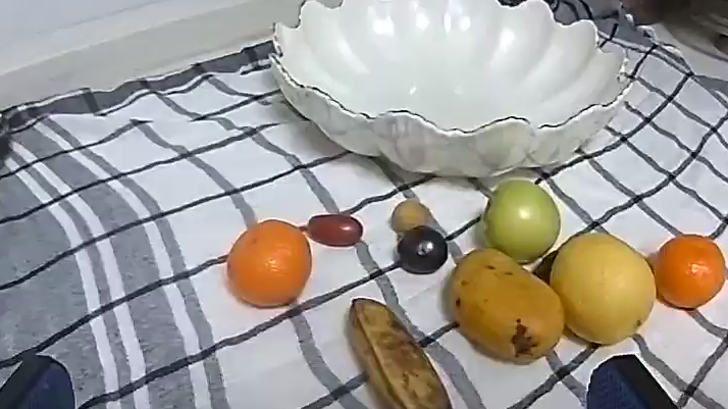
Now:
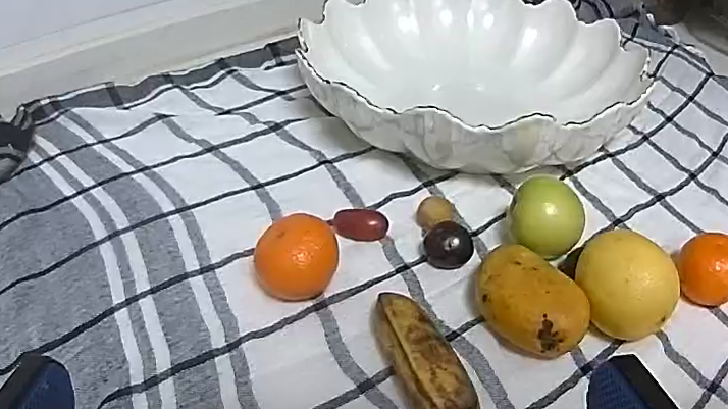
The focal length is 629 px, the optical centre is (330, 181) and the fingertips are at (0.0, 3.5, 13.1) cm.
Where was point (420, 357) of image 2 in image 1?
[392, 363]
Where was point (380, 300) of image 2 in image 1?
[354, 306]
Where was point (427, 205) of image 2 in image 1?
[402, 210]
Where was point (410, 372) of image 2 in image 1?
[383, 378]
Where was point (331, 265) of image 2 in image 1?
[305, 271]
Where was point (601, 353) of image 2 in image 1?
[576, 357]
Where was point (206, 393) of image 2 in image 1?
[180, 400]
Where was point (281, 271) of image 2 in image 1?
[255, 278]
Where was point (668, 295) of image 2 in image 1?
[643, 298]
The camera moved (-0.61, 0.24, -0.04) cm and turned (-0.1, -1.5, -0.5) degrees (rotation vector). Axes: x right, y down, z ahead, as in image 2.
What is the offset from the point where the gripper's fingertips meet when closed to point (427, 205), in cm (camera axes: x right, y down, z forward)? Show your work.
Match in image 1: (402, 210)
Lens distortion: small
Without the rotation = (402, 210) rotated by (0.1, 1.5, 0.5) degrees = (418, 210)
Disparity in x = 418 - 427 = -9 px, too small to triangulate
Depth by eye: about 38.4 cm
Right of the camera = (x - centre x) * depth / focal length = (427 - 330) * 38.4 / 629 = 5.9 cm
Down from the camera = (y - centre y) * depth / focal length = (205 - 181) * 38.4 / 629 = 1.5 cm
Offset = (right, down, depth) - fingertips = (5.9, 1.5, 38.4) - (0.0, 3.5, 13.1) = (5.9, -2.0, 25.3) cm
Would the fingertips close on that exact spot? no
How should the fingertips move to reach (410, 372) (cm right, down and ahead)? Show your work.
Match in image 1: (383, 378)
Lens distortion: too large to triangulate
Depth by eye: about 27.5 cm
Right of the camera: about 3.6 cm
Down from the camera: about 8.7 cm
Offset = (right, down, depth) - fingertips = (3.6, 8.7, 27.5) - (0.0, 3.5, 13.1) = (3.6, 5.2, 14.4) cm
Would the fingertips close on that exact spot? no
